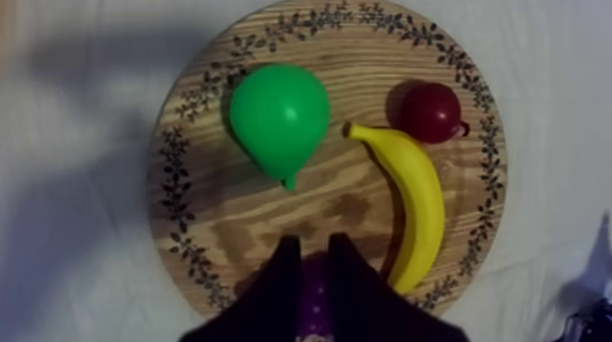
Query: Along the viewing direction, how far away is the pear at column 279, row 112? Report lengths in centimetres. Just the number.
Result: 26
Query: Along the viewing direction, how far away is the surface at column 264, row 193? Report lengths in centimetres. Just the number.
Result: 32
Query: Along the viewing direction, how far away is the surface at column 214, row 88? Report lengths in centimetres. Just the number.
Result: 29
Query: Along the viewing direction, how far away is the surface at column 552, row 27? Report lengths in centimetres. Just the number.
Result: 36
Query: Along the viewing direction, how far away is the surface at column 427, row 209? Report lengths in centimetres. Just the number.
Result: 31
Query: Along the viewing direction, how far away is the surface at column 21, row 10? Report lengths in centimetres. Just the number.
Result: 25
